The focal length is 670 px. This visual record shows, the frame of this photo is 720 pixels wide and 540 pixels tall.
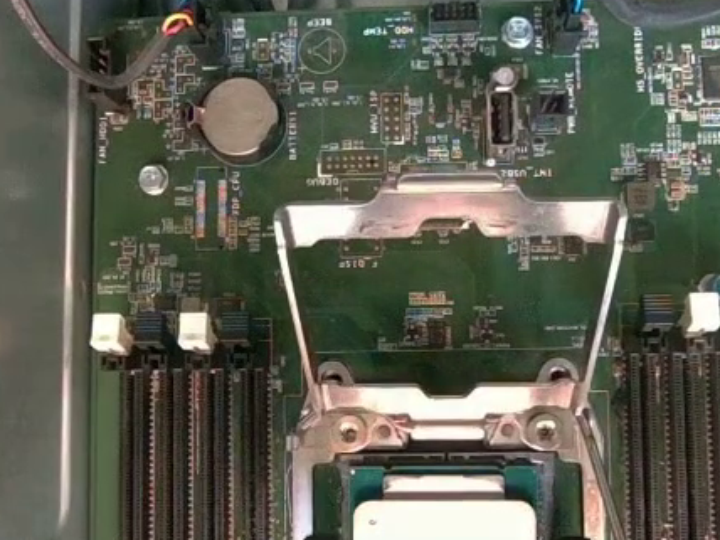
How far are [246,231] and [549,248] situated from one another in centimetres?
7.7

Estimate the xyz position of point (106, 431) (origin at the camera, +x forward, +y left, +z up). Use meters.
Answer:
(0.169, 0.063, -0.041)

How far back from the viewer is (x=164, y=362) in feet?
0.54

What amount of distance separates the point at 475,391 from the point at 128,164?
4.19 inches

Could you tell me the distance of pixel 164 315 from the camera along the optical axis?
158 mm

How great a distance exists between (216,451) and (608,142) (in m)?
0.12

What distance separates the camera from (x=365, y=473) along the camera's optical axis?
0.16 m

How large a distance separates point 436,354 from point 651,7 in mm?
98

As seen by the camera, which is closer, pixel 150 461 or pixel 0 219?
pixel 0 219

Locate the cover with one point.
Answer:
[451, 212]

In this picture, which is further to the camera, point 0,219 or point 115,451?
point 115,451

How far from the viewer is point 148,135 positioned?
17.9cm

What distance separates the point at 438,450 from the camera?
0.16 metres

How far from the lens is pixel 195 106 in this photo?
170 millimetres

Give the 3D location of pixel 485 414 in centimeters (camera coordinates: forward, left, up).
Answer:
(15.3, -2.9, -3.4)

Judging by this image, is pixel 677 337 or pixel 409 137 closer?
pixel 677 337

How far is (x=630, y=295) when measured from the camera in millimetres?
161

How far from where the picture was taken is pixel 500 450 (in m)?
0.16
